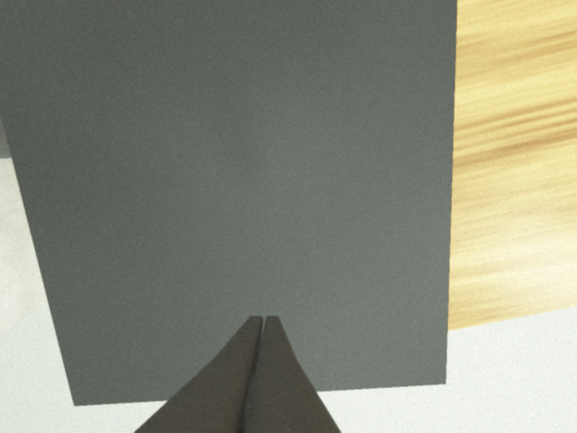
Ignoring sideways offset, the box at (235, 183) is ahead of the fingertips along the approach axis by 7 centimeters.
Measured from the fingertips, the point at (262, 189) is 8 centimeters away.
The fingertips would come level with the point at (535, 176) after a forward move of 13 centimeters.
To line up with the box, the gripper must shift left.
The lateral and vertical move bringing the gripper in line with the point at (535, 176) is 20 centimeters right and 5 centimeters up.
